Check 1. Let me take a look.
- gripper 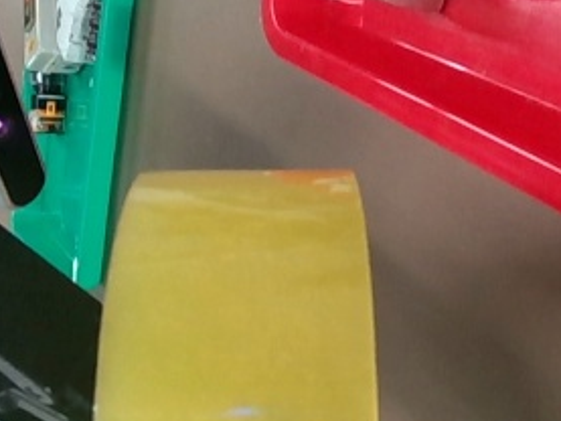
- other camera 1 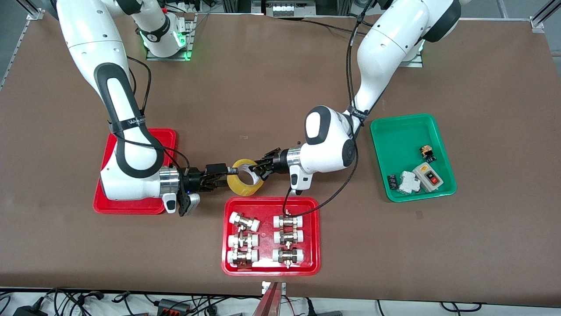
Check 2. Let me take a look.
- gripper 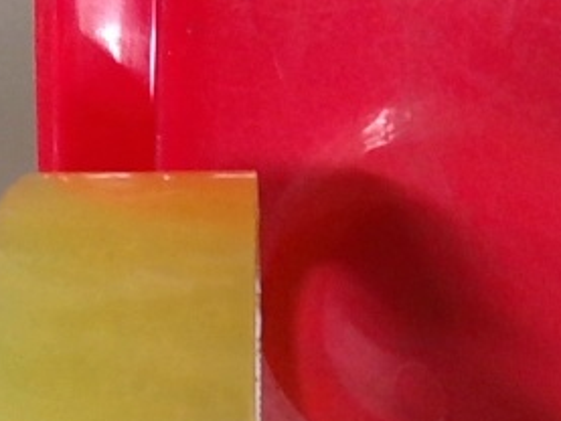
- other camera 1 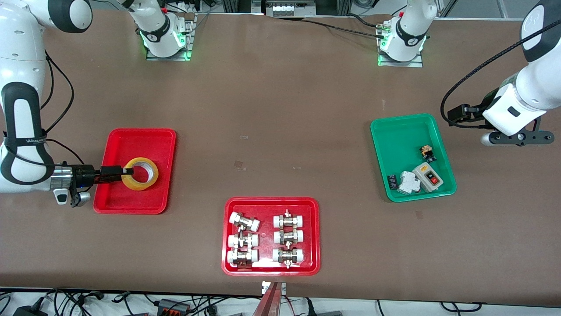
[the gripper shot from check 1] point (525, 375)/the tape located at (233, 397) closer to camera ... tape located at (233, 397)
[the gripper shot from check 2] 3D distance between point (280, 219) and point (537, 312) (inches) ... 3.0
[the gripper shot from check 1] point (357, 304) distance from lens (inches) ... 5.9
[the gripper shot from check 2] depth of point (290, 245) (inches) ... 8.3
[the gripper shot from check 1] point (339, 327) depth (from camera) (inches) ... 5.8
